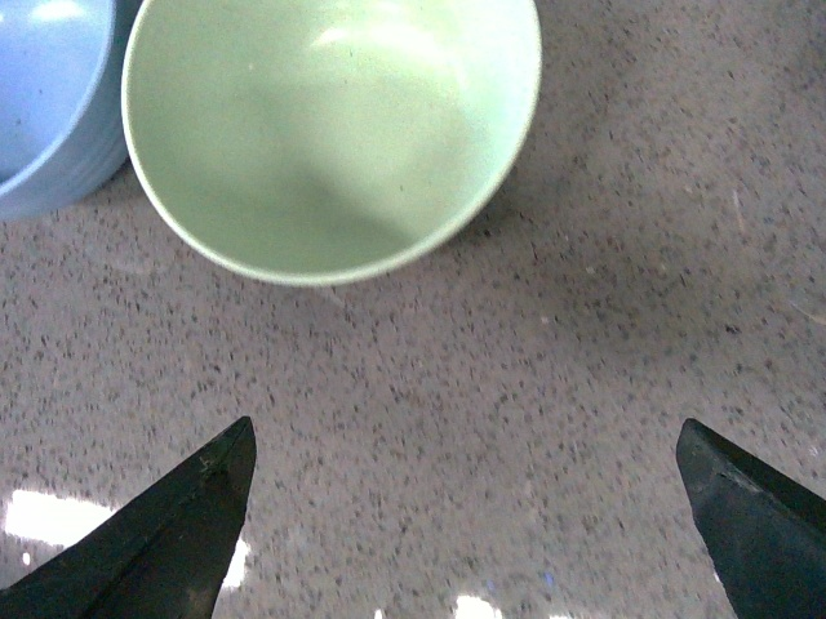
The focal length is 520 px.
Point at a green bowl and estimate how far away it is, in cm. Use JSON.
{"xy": [329, 129], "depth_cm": 21.7}
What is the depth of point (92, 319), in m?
0.227
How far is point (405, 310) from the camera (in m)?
0.207
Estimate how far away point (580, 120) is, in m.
0.203
